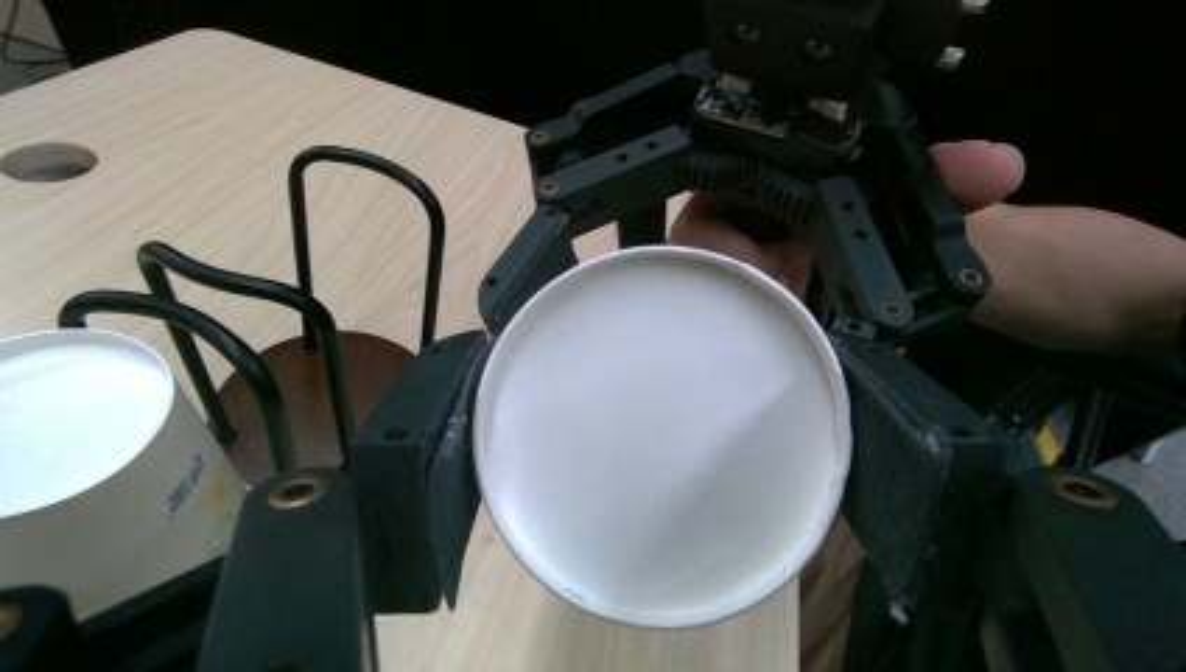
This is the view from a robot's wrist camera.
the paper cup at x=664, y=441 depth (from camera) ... 8.5 centimetres
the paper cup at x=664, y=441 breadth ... 5.1 centimetres
